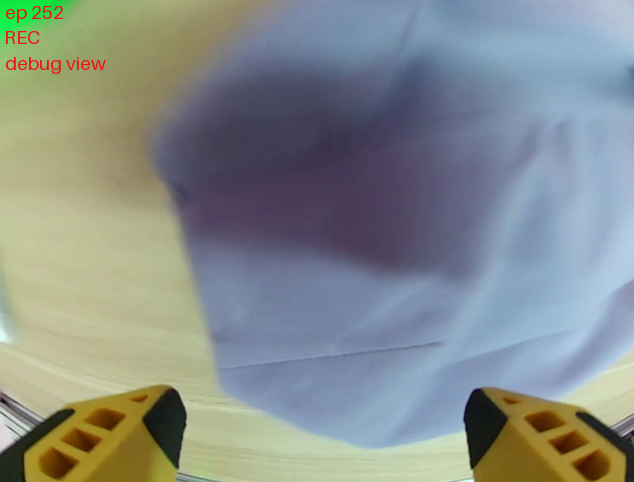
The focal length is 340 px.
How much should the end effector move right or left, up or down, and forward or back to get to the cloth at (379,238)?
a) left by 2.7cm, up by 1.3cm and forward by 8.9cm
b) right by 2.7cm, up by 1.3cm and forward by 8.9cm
b

